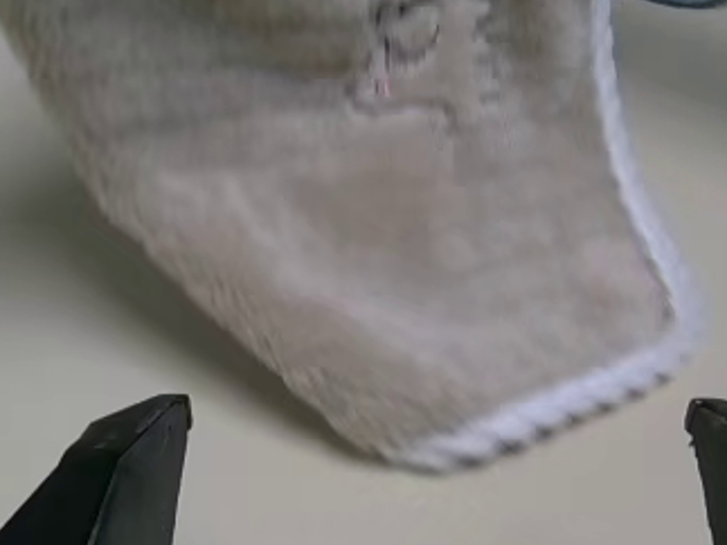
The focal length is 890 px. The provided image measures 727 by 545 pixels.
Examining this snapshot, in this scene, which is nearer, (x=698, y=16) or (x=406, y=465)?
(x=406, y=465)

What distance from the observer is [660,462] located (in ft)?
0.716

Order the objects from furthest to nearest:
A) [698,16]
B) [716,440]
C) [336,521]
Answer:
[698,16] > [336,521] > [716,440]

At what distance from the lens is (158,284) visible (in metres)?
0.265

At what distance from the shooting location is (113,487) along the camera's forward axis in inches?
3.61

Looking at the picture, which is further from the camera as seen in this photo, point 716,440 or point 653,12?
point 653,12

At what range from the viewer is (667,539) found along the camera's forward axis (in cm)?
20.1

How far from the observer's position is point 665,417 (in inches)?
9.08

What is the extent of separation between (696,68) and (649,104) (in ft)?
0.161

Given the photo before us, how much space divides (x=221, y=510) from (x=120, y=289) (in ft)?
0.294

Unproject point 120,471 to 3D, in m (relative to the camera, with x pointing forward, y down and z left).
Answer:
(0.094, 0.022, 0.026)

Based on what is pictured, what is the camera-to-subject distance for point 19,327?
24.9 cm

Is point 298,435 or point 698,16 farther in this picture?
point 698,16

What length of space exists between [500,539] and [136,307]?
0.124 metres

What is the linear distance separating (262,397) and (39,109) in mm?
185

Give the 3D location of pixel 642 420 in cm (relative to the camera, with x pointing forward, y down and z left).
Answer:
(22.9, 3.8, -7.2)

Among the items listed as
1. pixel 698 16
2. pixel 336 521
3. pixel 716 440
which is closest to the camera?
pixel 716 440

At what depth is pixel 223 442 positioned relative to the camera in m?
0.216

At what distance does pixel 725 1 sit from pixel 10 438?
1.392ft

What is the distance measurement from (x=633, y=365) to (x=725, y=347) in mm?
35

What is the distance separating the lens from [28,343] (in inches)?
9.59

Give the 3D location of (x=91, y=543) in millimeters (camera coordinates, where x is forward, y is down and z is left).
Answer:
(82, 26, 26)

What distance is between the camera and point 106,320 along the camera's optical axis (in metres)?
0.252
